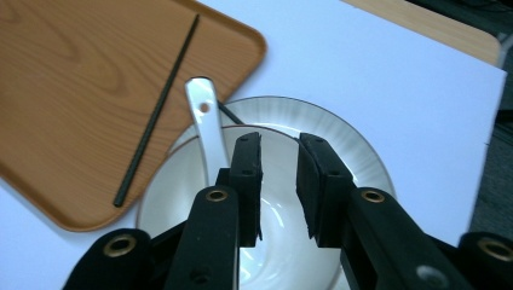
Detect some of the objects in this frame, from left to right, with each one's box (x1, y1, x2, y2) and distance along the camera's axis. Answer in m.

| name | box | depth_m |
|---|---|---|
| brown wooden tray | [0, 0, 266, 231] | 0.267 |
| white plate | [138, 97, 393, 289] | 0.180 |
| white bowl | [138, 126, 340, 290] | 0.181 |
| white spoon | [185, 77, 229, 186] | 0.160 |
| black chopstick | [218, 100, 243, 124] | 0.226 |

